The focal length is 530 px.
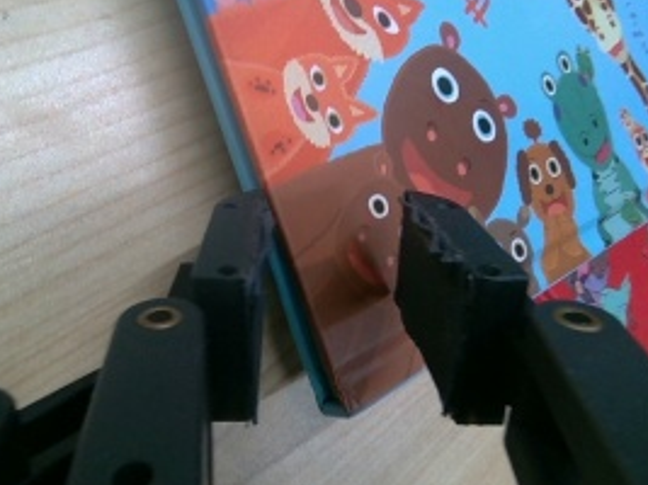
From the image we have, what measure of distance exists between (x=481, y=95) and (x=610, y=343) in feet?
0.291

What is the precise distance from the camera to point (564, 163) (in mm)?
162

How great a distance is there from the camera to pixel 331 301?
0.326ft

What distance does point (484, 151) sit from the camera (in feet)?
0.449

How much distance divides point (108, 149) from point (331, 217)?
0.047 metres

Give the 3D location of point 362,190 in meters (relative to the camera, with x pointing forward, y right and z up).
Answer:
(0.107, 0.007, 0.011)

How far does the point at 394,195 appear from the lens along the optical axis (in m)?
0.112

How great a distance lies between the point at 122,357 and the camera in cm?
6.0

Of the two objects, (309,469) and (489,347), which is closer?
(489,347)

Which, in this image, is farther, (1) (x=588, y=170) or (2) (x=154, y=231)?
(1) (x=588, y=170)

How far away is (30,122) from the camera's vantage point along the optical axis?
96 millimetres

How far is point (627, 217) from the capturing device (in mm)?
178

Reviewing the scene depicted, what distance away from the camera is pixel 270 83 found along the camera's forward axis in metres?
0.097

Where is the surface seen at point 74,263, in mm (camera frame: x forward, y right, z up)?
(97, -48, -4)

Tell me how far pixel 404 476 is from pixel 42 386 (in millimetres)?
90

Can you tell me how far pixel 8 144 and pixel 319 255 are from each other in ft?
0.202

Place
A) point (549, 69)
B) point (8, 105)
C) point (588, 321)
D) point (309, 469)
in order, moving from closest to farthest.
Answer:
point (588, 321)
point (8, 105)
point (309, 469)
point (549, 69)

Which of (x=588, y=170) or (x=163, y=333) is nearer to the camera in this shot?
(x=163, y=333)

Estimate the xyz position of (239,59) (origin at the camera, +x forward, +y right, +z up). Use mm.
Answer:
(93, -16, 33)

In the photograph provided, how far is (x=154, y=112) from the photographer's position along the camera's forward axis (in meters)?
0.110

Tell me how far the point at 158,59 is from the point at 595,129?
0.458 ft

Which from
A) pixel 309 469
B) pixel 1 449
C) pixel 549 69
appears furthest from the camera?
pixel 549 69

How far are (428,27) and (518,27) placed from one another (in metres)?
0.045
